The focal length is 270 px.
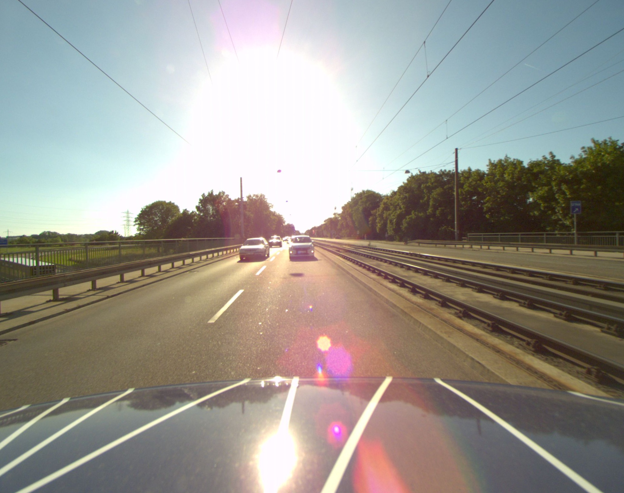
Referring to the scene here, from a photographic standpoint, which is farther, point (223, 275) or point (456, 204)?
point (456, 204)

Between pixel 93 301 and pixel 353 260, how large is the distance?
489 inches

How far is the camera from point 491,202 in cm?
2970

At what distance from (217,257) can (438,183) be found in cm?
3979

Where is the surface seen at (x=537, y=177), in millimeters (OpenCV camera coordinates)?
(21357, -6604, 27412)

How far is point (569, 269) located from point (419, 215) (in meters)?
33.9

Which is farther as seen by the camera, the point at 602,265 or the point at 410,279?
the point at 602,265

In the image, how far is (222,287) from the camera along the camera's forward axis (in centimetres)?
905

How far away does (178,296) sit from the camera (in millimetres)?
7904

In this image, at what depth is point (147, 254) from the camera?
16.7 m

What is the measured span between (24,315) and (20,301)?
0.69 metres

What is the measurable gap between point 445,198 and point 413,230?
29.3 ft

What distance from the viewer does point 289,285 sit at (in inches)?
356

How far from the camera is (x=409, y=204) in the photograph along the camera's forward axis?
5060cm

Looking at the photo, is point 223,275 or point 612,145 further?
point 612,145

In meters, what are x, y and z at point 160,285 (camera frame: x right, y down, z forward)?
(-5.61, 1.44, 9.83)

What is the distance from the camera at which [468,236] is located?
34735 mm

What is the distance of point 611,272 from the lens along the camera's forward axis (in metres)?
11.0

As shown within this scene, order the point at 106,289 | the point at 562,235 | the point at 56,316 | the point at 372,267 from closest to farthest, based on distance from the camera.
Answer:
the point at 56,316, the point at 106,289, the point at 372,267, the point at 562,235

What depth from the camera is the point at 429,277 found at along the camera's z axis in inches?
377

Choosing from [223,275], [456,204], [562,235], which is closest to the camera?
[223,275]

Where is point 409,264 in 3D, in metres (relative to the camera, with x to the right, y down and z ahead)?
(4.34, 0.81, 12.75)

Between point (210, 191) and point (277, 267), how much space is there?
4432cm
